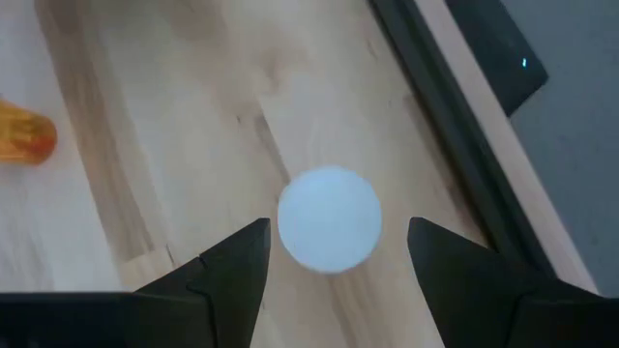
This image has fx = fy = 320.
What's the sideways correction so the jaws line up with the bottle at column 26, row 129? 20.0 cm left.
What's the along-axis gap between the gripper tips and the bottle at column 26, row 129? 10.7 cm.
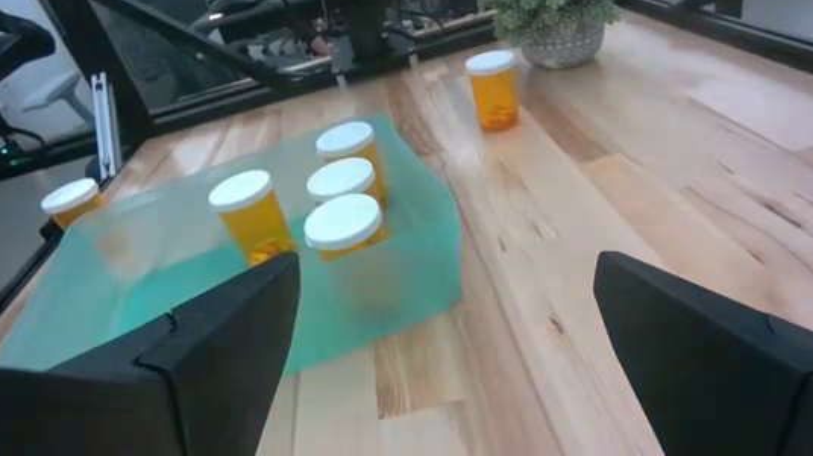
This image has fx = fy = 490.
What's the sideways correction so the jaws line up with the white cap at column 345, row 218? 4.3 cm left.
What's the along-axis gap between the gripper tips and the white cap at column 345, row 218? 15.3 cm.
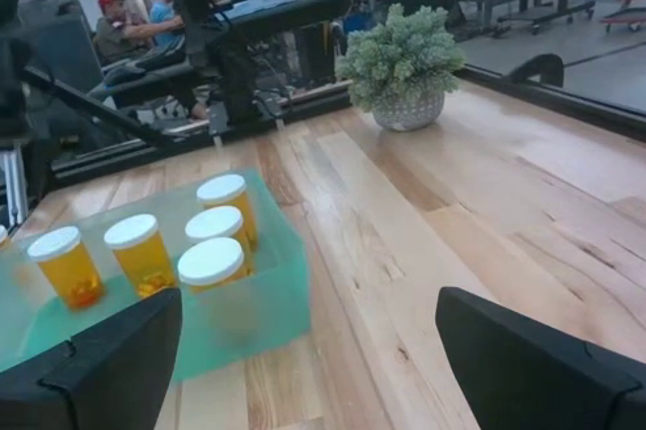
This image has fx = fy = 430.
What's the sideways correction so the jaws line up with the white cap at column 211, row 260? 4.9 cm left.
What's the along-axis gap between the gripper tips and the white cap at column 211, row 260? 15.5 cm.
